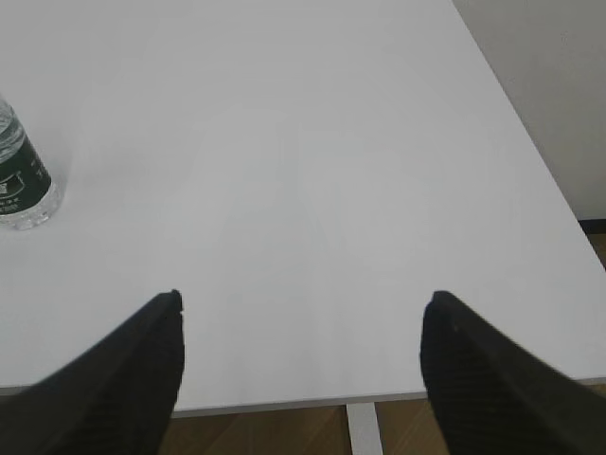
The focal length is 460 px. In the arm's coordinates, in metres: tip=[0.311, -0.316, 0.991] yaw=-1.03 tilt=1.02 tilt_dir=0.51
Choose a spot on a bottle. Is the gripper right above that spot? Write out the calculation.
Bottle: pixel (30, 196)
Spot straight below the gripper: (281, 441)
Gap right in the picture ≈ -0.208 m
Gap up in the picture ≈ 0.184 m
Picture right, in the arm's axes = (cos(yaw), sin(yaw)) = (cos(-1.03), sin(-1.03)) = (0.515, -0.857)
Picture up, in the arm's axes = (-sin(yaw), cos(yaw)) = (0.857, 0.515)
Move = gap right × picture right + gap up × picture up = -0.208 × (0.515, -0.857) + 0.184 × (0.857, 0.515) = (0.051, 0.273) m
New position = tip + move = (0.311, -0.316) + (0.051, 0.273) = (0.362, -0.043) m
Length of the move = √(0.051² + 0.273²) = 0.278 m
Lined up (within 0.02 m)? 0.278 ≥ 0.02, so no
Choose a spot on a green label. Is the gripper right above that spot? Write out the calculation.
Green label: pixel (24, 175)
Spot straight below the gripper: (281, 441)
Gap right in the picture ≈ -0.206 m
Gap up in the picture ≈ 0.189 m
Picture right, in the arm's axes = (cos(yaw), sin(yaw)) = (cos(-1.03), sin(-1.03)) = (0.515, -0.857)
Picture up, in the arm's axes = (-sin(yaw), cos(yaw)) = (0.857, 0.515)
Move = gap right × picture right + gap up × picture up = -0.206 × (0.515, -0.857) + 0.189 × (0.857, 0.515) = (0.056, 0.274) m
New position = tip + move = (0.311, -0.316) + (0.056, 0.274) = (0.367, -0.042) m
Length of the move = √(0.056² + 0.274²) = 0.280 m
Lined up (within 0.02 m)? 0.280 ≥ 0.02, so no
